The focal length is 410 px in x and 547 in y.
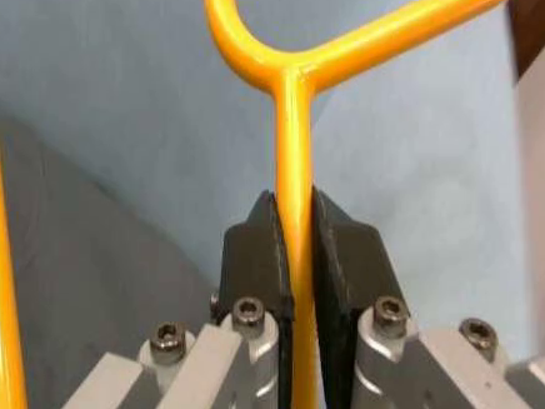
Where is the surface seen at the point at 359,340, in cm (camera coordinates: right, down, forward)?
(1.8, 2.2, 8.6)

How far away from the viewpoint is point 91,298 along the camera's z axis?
1.087 ft

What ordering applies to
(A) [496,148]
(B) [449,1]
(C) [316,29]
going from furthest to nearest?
(C) [316,29]
(A) [496,148]
(B) [449,1]

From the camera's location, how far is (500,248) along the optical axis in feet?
0.71

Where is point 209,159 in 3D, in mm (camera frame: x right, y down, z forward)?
(-70, -37, 440)

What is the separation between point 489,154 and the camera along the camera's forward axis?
0.826 feet

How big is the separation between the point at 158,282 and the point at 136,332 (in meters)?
0.07

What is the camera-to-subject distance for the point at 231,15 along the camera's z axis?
0.440 ft

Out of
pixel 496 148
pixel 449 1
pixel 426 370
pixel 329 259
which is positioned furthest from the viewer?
pixel 496 148

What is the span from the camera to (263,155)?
0.43 meters

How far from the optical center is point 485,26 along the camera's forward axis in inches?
13.02

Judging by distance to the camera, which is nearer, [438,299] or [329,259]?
[329,259]

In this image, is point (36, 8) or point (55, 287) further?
point (36, 8)

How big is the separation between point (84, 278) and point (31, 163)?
0.12m

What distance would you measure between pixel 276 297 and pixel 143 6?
0.36 meters

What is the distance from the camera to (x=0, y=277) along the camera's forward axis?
107 mm

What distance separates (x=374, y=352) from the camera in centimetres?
8.4

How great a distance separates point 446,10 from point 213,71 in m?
0.30

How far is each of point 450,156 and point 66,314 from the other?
28.3cm

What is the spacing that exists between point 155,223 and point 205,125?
10.9cm

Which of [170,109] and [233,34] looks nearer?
[233,34]

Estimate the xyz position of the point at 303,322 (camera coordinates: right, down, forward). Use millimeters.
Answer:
(9, 25, 116)

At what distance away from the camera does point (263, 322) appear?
0.282 feet
